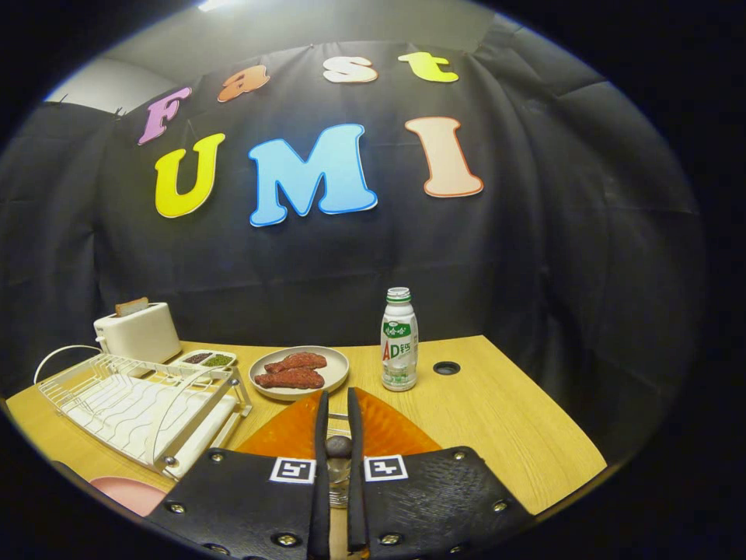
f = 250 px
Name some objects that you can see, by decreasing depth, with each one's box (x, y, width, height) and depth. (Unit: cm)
colorful foam letter: [155, 133, 70, 86], 67.1 cm
colorful foam letter: [249, 124, 129, 103], 59.0 cm
colorful foam letter: [405, 117, 78, 81], 55.8 cm
brown cooked meat: [264, 352, 63, 21], 51.1 cm
white toaster: [94, 303, 87, 60], 49.4 cm
white round plate: [248, 345, 102, 56], 46.7 cm
brown cooked meat: [255, 368, 70, 21], 43.6 cm
white green bottle: [380, 287, 38, 104], 37.2 cm

